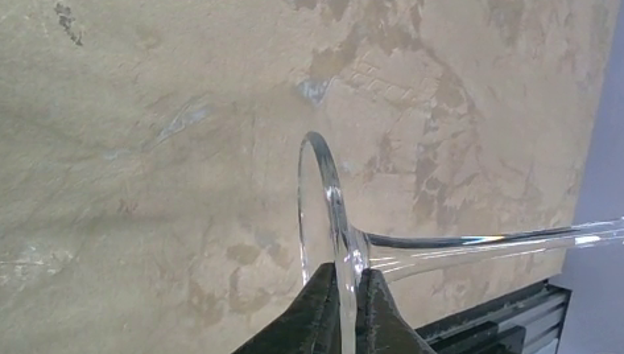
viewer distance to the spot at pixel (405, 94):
318 millimetres
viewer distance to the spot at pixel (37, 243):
177 millimetres
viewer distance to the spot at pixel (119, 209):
196 millimetres
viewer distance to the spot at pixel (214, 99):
217 millimetres
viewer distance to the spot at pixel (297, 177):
254 millimetres
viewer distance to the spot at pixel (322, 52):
258 millimetres
